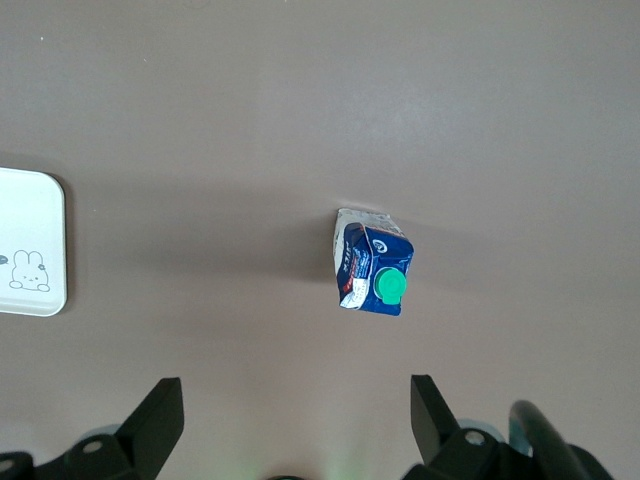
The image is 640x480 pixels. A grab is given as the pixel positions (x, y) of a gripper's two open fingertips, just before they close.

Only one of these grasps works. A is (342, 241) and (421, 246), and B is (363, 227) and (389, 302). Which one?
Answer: A

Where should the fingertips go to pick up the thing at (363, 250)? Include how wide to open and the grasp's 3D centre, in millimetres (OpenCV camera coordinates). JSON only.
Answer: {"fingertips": [[337, 265], [416, 278]], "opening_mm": 84, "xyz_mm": [57, 32, 403]}

